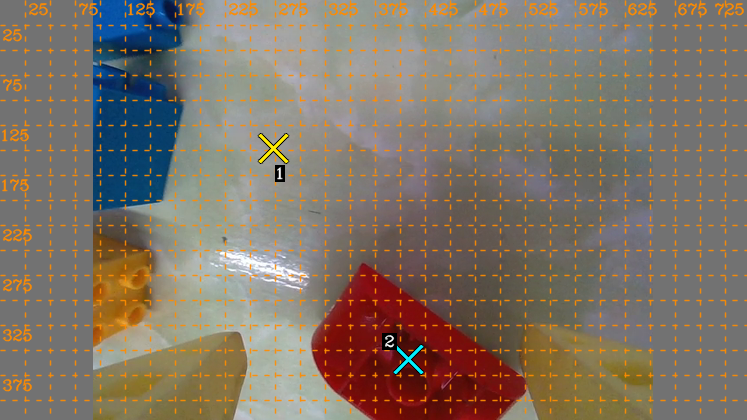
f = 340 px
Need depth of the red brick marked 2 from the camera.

9.7 cm

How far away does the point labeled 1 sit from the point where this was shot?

11.9 cm

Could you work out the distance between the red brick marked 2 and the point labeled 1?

8.1 cm

